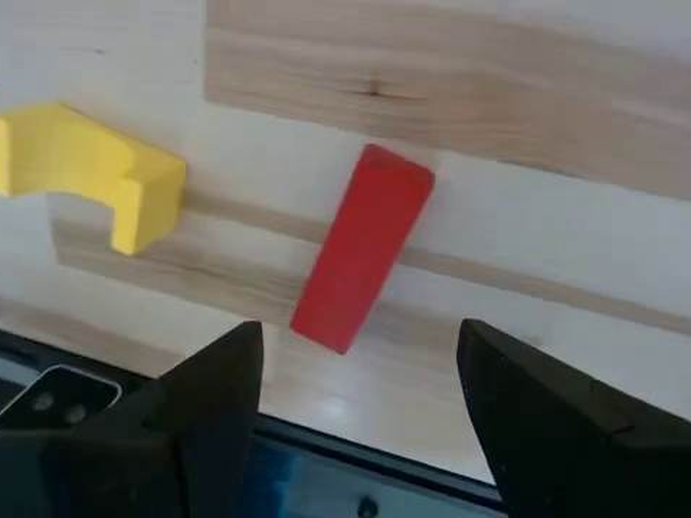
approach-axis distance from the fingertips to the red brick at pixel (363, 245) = 0.05 metres
